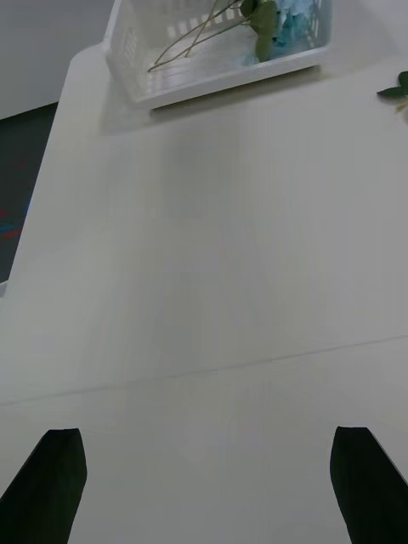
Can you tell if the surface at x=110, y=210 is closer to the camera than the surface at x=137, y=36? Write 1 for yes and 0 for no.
1

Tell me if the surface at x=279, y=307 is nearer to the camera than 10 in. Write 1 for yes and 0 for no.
0

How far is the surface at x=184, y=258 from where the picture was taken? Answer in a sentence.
The camera is 16.1 in from the surface at x=184, y=258.

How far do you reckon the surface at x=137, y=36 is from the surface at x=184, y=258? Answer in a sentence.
They're about 21.0 in apart.

